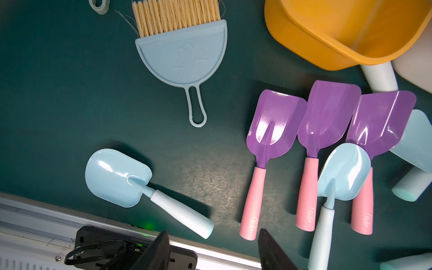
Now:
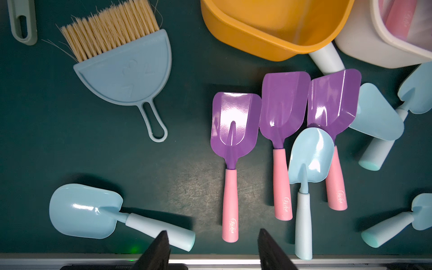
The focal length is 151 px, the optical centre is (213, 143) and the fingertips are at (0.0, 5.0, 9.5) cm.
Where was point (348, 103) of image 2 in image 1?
[395, 125]
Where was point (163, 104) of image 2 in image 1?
[208, 91]
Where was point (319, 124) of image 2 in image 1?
[358, 142]
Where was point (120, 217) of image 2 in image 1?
[147, 191]
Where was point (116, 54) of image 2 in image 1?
[176, 36]
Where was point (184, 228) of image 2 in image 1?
[204, 216]
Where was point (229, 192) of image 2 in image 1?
[255, 190]
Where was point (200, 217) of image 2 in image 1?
[219, 209]
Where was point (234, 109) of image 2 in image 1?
[277, 109]
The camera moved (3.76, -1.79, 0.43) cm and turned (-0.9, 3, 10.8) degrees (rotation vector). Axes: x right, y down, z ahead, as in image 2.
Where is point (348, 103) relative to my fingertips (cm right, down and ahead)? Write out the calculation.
Match in image 1: (395, 125)
Lens distortion: small
Corrected for the turn = (395, 125) rotated by (0.9, -3, -10.8) degrees = (371, 92)
Disparity in x = 371 - 348 = 23 px
Pixels from centre = 371 - 213 = 158 px
Depth = (focal length * move right - pixels from centre * move ahead) / disparity = (151 * 3.76 - 158 * 0.43) / 23 = (567.76 - 67.94) / 23 = 499.82 / 23 = 21.7 cm
Right of the camera ≈ 19.4 cm
Down from the camera ≈ -5.4 cm
From the fingertips = (right, down, depth) - fingertips = (19.4, -5.4, 21.7) - (0.0, 5.0, 9.5) = (19.4, -10.4, 12.2) cm
Between the fingers? no
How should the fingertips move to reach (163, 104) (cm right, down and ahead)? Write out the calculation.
Match in image 1: (208, 91)
Lens distortion: small
Corrected for the turn = (208, 91) rotated by (0.9, -3, -10.8) degrees = (190, 91)
Disparity in x = 190 - 163 = 27 px
Pixels from centre = 190 - 213 = -23 px
Depth = (focal length * move right - pixels from centre * move ahead) / disparity = (151 * 3.76 - (-23) * 0.43) / 27 = (567.76 - (-9.89)) / 27 = 577.65 / 27 = 21.4 cm
Right of the camera ≈ -7.1 cm
Down from the camera ≈ -5.1 cm
From the fingertips = (right, down, depth) - fingertips = (-7.1, -5.1, 21.4) - (0.0, 5.0, 9.5) = (-7.1, -10.1, 11.9) cm
Between the fingers? no
